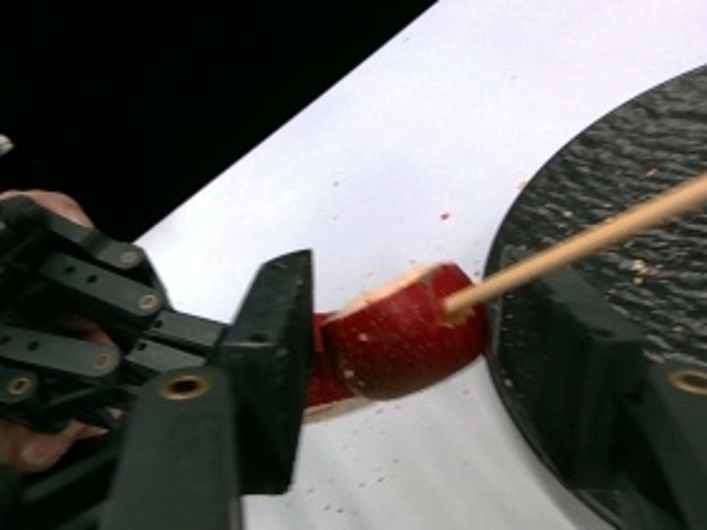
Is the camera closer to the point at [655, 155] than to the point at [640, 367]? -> No.
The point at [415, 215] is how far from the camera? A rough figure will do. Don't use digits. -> Thirty-one centimetres.
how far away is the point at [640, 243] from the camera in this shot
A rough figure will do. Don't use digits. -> Twenty centimetres.
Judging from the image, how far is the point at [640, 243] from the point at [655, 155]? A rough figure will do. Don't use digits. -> Four centimetres.
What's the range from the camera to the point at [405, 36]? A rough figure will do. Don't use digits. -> Fifty centimetres.
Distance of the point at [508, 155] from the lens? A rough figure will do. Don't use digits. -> Thirty centimetres.
